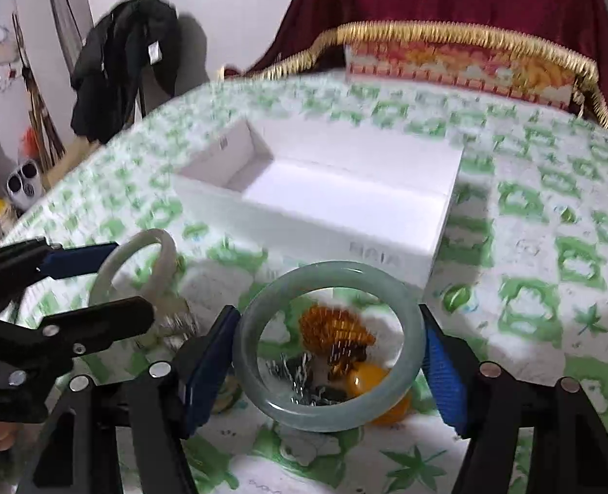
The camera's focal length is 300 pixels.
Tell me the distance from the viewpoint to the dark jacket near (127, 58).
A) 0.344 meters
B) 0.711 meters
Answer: B)
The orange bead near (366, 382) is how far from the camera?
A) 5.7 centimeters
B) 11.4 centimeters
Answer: B)
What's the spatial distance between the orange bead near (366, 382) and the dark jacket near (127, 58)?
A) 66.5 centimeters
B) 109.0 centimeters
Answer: B)
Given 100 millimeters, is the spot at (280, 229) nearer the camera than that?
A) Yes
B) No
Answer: B)
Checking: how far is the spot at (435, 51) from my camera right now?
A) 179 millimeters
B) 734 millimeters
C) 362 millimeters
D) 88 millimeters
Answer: C)
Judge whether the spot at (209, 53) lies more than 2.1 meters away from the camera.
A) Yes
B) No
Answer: B)
